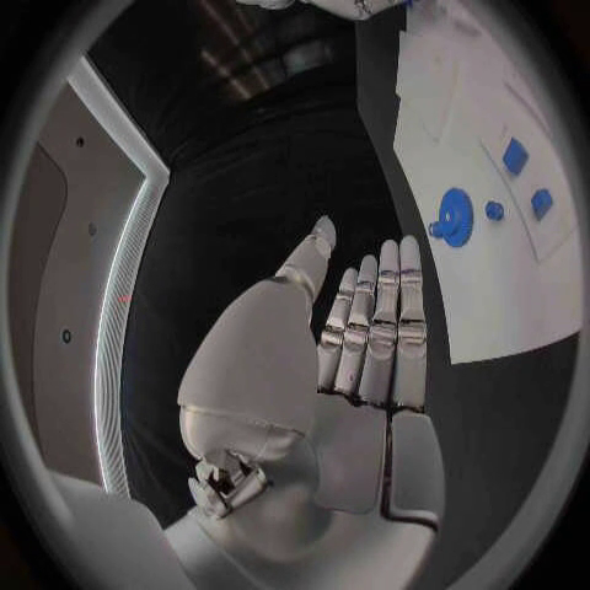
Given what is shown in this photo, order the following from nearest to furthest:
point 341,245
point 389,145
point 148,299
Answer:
point 389,145 < point 341,245 < point 148,299

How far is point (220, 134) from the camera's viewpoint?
113.0cm

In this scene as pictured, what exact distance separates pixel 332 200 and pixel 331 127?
0.552 meters

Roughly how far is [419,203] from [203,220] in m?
1.186

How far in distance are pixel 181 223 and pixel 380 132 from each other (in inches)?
52.81

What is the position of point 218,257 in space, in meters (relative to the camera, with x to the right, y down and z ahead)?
(-0.461, -0.181, 0.897)

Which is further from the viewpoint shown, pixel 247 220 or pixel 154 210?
pixel 154 210

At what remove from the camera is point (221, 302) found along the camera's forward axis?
830 millimetres

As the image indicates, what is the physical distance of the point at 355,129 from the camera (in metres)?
0.874

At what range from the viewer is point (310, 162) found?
2.912 feet

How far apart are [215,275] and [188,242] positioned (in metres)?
0.375

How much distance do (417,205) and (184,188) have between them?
1637 mm

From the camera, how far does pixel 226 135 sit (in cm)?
112.8

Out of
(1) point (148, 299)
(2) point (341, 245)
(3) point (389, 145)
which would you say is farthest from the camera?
(1) point (148, 299)

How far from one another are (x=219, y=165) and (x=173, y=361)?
3.902 ft

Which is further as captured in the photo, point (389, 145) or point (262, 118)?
point (262, 118)

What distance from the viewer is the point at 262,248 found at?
0.840 meters

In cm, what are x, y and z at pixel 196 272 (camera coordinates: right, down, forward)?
(-62.6, -12.0, 91.8)

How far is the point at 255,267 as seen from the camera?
0.827 meters

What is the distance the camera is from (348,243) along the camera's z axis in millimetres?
744

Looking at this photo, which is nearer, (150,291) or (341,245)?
(341,245)

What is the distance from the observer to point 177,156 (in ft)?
4.081

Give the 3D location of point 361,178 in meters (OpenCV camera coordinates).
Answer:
(0.353, -0.519, 0.797)
